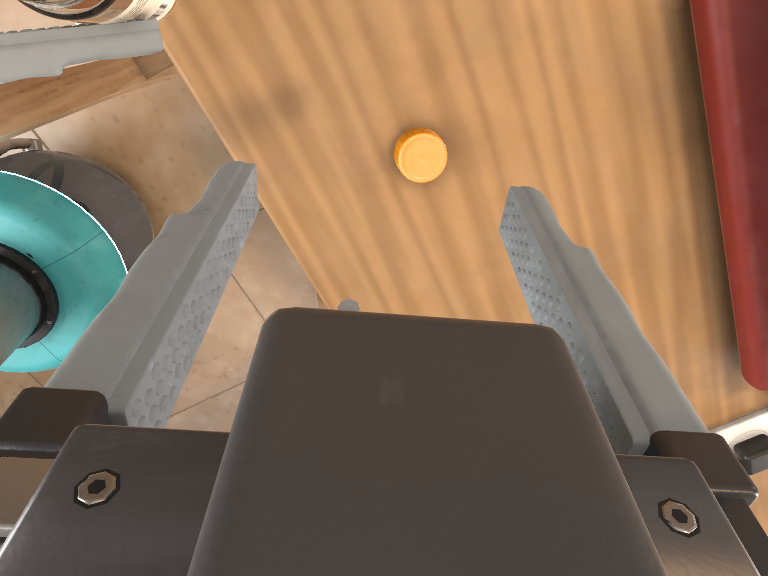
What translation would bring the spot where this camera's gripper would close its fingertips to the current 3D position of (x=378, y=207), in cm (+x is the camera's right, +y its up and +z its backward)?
(-0.4, 3.6, -24.4)

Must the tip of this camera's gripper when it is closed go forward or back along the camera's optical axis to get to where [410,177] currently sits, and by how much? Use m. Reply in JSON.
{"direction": "forward", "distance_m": 0.217}

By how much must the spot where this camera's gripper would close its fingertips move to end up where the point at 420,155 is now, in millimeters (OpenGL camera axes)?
(28, 69, -210)

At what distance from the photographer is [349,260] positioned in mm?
429

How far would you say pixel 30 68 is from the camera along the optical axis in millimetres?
169

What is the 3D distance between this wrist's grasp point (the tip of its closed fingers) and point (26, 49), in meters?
0.127

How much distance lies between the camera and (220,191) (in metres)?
0.140

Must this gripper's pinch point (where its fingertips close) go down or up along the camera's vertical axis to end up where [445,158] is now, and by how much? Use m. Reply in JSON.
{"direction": "up", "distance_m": 0.068}

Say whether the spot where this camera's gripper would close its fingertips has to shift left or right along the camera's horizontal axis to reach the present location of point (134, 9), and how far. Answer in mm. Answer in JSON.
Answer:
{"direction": "left", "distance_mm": 88}

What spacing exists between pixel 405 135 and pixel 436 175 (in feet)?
0.124

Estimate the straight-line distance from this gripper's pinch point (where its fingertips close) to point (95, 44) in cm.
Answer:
11.7

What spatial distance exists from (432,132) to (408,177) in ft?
0.123

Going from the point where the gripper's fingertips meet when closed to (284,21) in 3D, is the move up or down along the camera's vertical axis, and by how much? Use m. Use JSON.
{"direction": "up", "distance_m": 0.151}

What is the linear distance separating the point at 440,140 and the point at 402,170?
3.5 cm

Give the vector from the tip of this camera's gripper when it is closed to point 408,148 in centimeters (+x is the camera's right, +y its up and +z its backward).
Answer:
(1.9, 7.4, -20.7)

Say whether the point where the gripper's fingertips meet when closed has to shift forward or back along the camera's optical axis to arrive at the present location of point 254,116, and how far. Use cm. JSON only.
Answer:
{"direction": "forward", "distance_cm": 20.2}

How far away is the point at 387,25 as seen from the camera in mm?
350

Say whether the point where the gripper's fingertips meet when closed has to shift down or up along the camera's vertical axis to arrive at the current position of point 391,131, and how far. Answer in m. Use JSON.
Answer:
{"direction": "up", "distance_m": 0.089}

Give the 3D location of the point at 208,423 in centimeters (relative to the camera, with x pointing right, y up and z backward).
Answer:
(-50.6, -39.1, -145.3)

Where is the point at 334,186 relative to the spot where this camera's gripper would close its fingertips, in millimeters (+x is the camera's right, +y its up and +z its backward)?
(-39, 51, -232)
